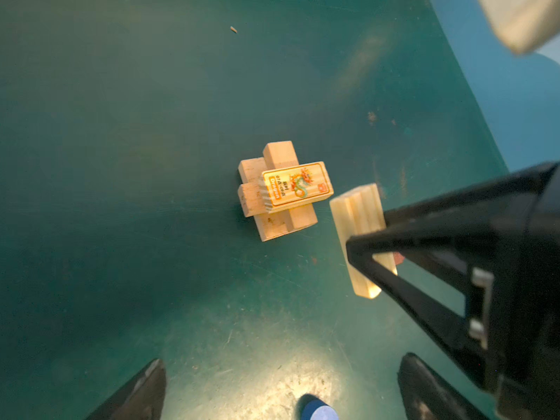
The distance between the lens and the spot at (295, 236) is twenty-four centimetres.
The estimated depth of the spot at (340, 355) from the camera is twenty-two centimetres.
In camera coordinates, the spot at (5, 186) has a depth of seventeen centimetres.
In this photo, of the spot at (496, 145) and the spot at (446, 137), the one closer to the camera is the spot at (446, 137).
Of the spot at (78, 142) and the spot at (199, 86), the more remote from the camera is the spot at (199, 86).
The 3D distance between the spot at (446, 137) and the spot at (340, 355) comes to thirty-seven centimetres.
